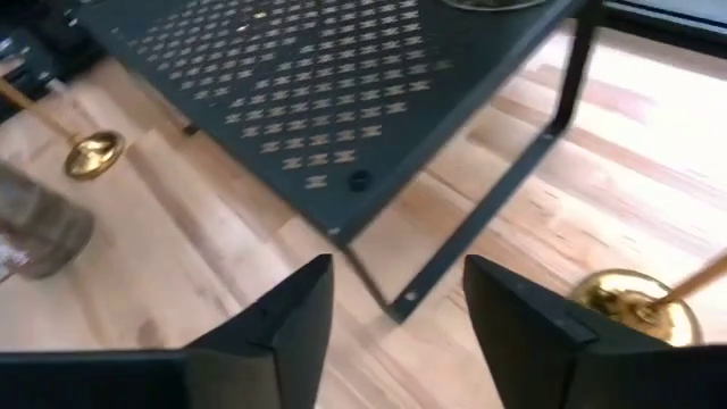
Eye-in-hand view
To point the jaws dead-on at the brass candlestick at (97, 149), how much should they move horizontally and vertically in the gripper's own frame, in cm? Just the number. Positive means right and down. [-31.4, +2.7]
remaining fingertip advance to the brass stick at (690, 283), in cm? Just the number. 3.7
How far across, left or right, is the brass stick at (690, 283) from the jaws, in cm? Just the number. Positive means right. +12.4
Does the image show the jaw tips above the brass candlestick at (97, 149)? no
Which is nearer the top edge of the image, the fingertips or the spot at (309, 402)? the fingertips
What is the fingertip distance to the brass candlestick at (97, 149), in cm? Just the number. 43.7
